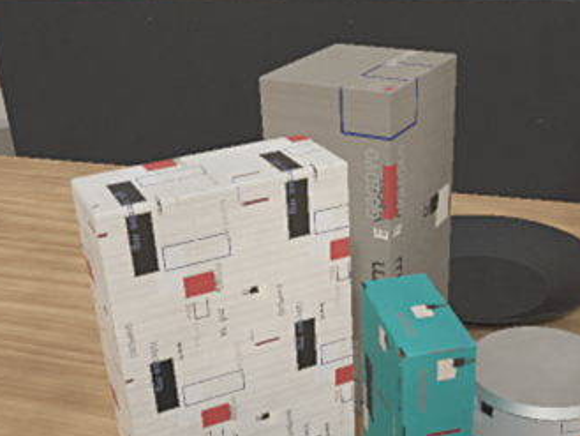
pixel (157, 360) depth (from camera) ... 11.6 in.
depth offset the can seen at (545, 394) relative to the box seen at (416, 392) ... 2.5 in.
pixel (323, 403) distance from viewpoint ... 13.1 in.
farther object (pixel (94, 389) | pixel (233, 99)) ... Pixel (233, 99).
pixel (466, 138) depth ... 36.0 in.
estimated depth of pixel (533, 285) ... 22.9 in.
range to pixel (201, 175) ... 11.6 in.
